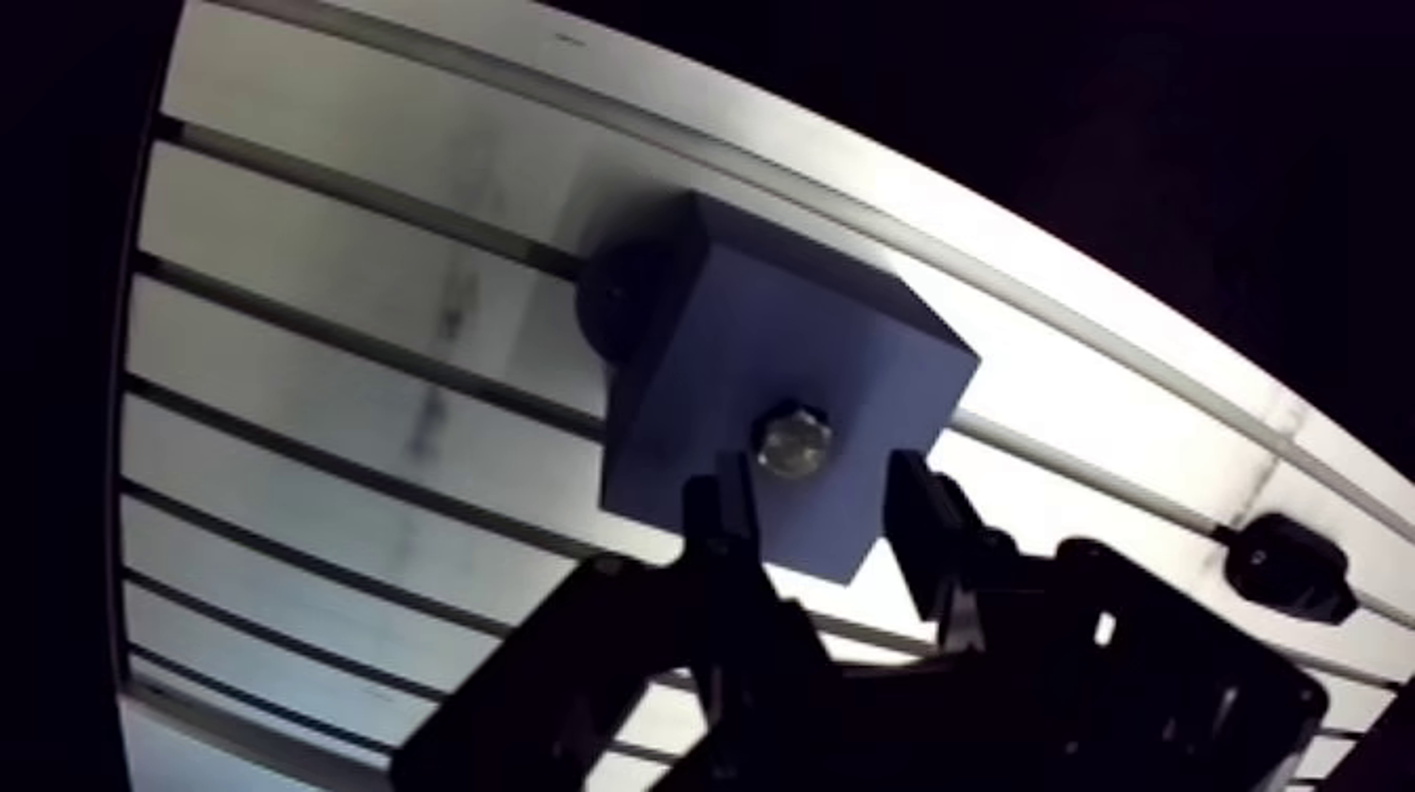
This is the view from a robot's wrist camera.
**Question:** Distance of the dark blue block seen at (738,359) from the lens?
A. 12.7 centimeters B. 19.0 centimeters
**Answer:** B. 19.0 centimeters

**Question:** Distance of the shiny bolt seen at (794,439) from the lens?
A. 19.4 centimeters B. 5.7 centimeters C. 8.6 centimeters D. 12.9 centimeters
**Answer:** A. 19.4 centimeters

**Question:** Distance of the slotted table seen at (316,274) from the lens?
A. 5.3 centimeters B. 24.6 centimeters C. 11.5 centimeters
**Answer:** B. 24.6 centimeters

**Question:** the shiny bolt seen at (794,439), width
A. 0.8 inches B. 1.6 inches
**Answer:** A. 0.8 inches

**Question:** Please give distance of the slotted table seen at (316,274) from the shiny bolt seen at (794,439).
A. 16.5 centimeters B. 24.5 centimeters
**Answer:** A. 16.5 centimeters

